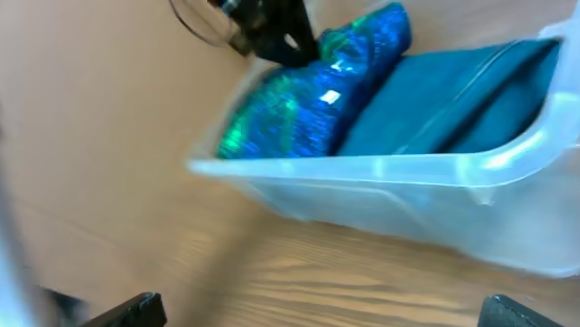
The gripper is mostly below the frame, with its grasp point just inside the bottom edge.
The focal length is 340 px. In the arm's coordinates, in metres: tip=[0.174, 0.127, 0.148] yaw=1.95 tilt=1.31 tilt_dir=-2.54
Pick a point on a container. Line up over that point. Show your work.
Container: pixel (409, 172)
Going straight down, the gripper lands: below the image
Offset right in the image ≈ 0.025 m
Offset up in the image ≈ 0.066 m
Image right, in the arm's axes = (cos(yaw), sin(yaw)) = (cos(1.95), sin(1.95)) = (-0.370, 0.929)
Image up, in the arm's axes = (-sin(yaw), cos(yaw)) = (-0.929, -0.370)
Move = offset right * image right + offset up * image up = 0.025 * (-0.370, 0.929) + 0.066 * (-0.929, -0.370) = (-0.071, -0.001) m
Goal = tip + move = (0.174, 0.127) + (-0.071, -0.001) = (0.103, 0.126) m
Distance to move = sqrt((-0.071)^2 + (-0.001)^2) = 0.071 m
Lined up already (within 0.02 m)? 0.071 >= 0.02, so no
